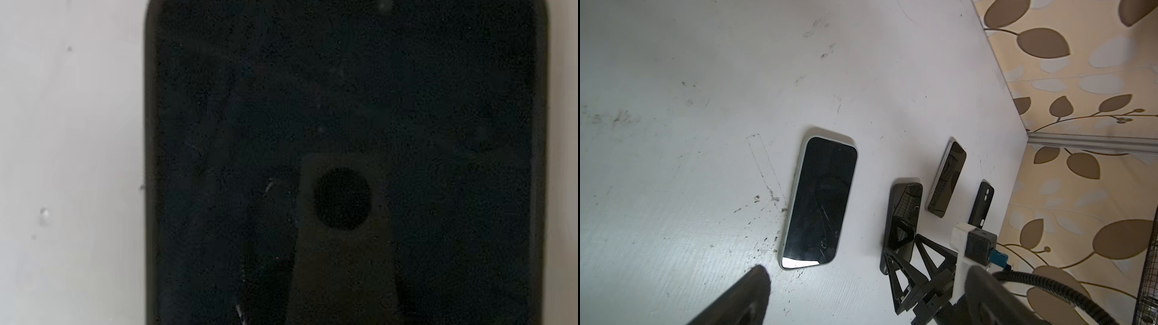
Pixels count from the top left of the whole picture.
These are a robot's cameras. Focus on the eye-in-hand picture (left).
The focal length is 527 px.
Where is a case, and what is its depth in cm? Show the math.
Position in the image: (151, 251)
Endpoints: (146, 324), (540, 324)
Apparent size = 540 - 146 = 394 px
Actual size ≈ 7.4 cm
Depth = focal length × actual size / apparent size = 527 × 7.4 / 394 = 9.9 cm
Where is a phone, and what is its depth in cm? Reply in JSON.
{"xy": [343, 251], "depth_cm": 9.9}
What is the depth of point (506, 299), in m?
0.098
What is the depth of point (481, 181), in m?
0.097
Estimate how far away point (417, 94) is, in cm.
9.8
